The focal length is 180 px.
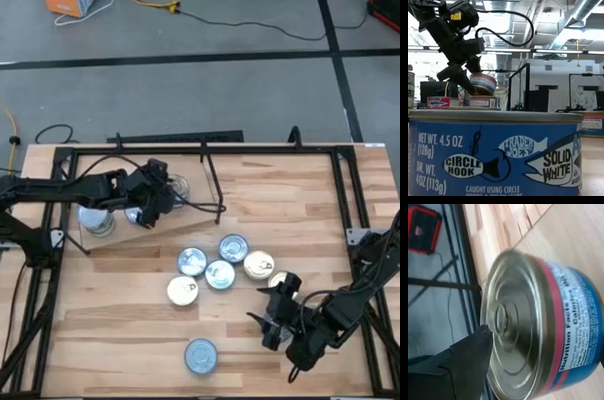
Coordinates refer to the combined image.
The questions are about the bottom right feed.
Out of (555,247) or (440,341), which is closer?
(555,247)

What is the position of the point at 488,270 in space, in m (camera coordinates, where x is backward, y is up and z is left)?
(-0.335, 0.058, 0.032)

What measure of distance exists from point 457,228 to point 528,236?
23.2 cm

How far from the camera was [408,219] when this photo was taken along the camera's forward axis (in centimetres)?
224.2

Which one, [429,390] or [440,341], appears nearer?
[429,390]

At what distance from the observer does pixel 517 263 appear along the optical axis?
0.101 m

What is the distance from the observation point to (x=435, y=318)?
8.757 feet

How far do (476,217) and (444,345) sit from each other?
2.406 m

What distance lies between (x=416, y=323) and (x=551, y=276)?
3452 mm

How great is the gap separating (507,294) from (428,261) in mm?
2915

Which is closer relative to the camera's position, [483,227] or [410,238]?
[483,227]

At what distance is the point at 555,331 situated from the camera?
0.272ft

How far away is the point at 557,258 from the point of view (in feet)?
0.599

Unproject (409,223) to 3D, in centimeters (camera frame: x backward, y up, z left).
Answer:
(-226.2, 94.6, 114.3)

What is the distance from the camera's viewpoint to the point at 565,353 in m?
0.085

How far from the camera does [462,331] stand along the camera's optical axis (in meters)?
2.190

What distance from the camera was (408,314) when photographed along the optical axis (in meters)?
3.393

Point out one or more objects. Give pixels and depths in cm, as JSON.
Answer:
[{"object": "pink-and-blue-labelled tin", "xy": [569, 319], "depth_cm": 8.5}]
